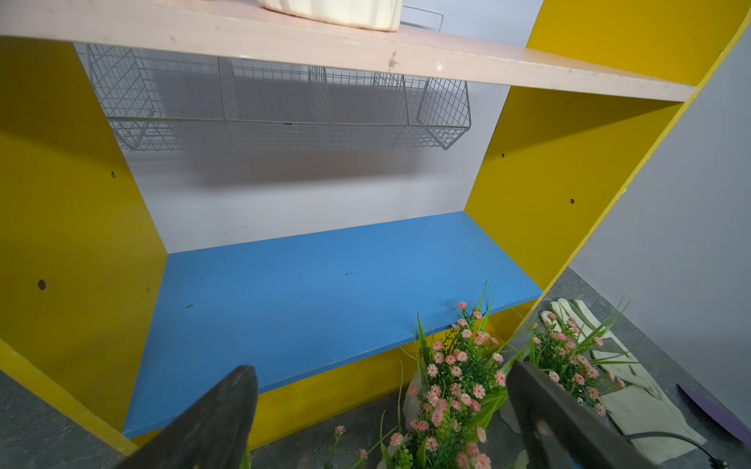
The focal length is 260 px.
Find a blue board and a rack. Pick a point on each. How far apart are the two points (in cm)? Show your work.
Blue board: pixel (298, 305), depth ≈ 31.8 cm
Rack: pixel (178, 101), depth ≈ 40.7 cm
Offset in the image plane ≈ 34.5 cm
Depth offset = 40.7 - 31.8 = 8.9 cm
Total distance = √(offset in the image plane² + depth offset²) = √(34.5² + 8.9²) = 35.6 cm
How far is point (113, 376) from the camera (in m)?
0.209
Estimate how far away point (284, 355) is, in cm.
27.2
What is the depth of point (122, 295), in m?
0.237
